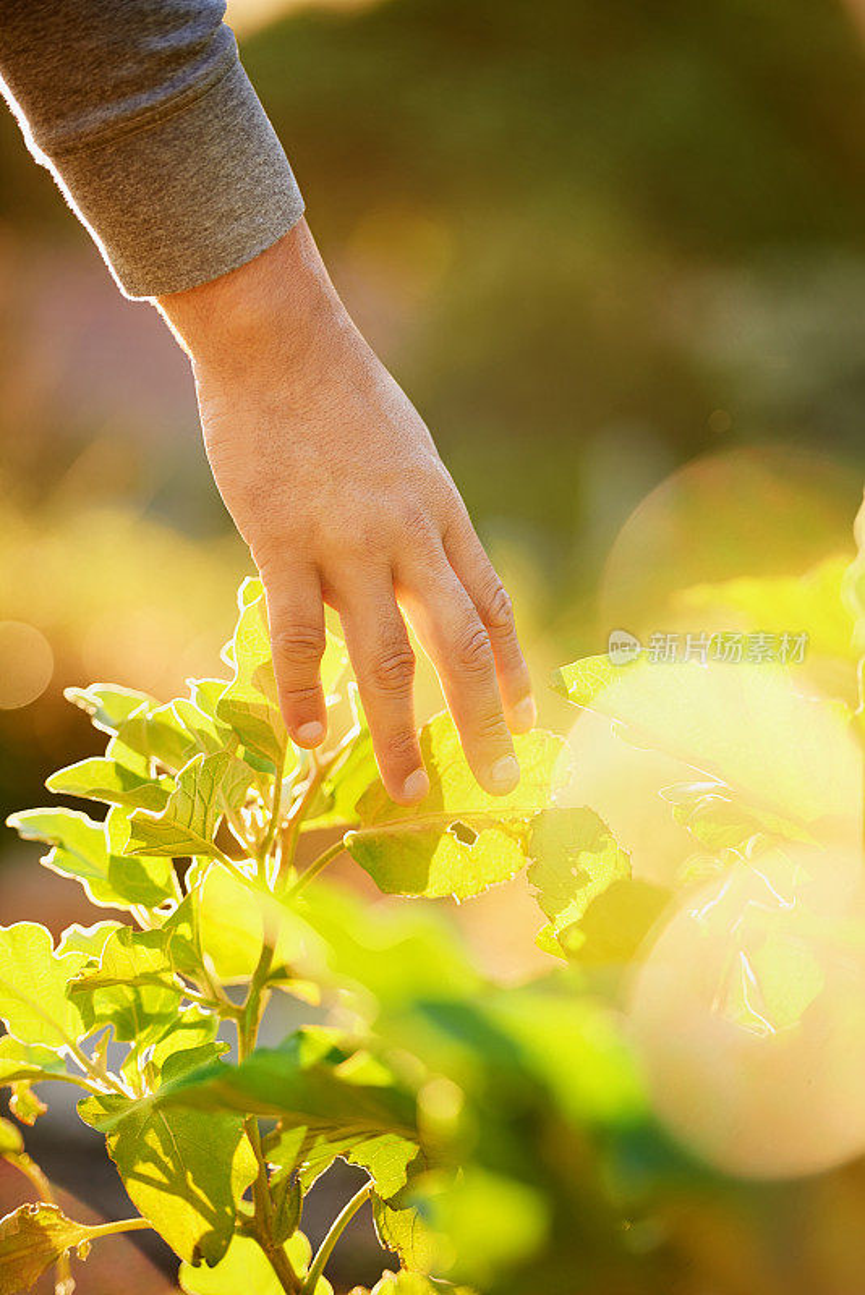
At what distance from the camera does the sleeve cuff appear?
A: 681mm
B: 1011mm

A: 681mm

Pick the nearer of the spot at (193, 143) and the spot at (141, 951).
A: the spot at (193, 143)
B: the spot at (141, 951)

B: the spot at (141, 951)

Quick check: how far is the spot at (248, 929) from the sleeve cuff seen at (183, 191)?
A: 144mm
B: 297mm

B: 297mm

Range to the spot at (248, 929)?
A: 1041mm
B: 629mm
C: 1721mm

B: 629mm

Tell me how far into the scene the spot at (496, 821) sits, measured from the camera.
A: 2082mm
B: 1378mm
C: 913mm
D: 604mm

D: 604mm

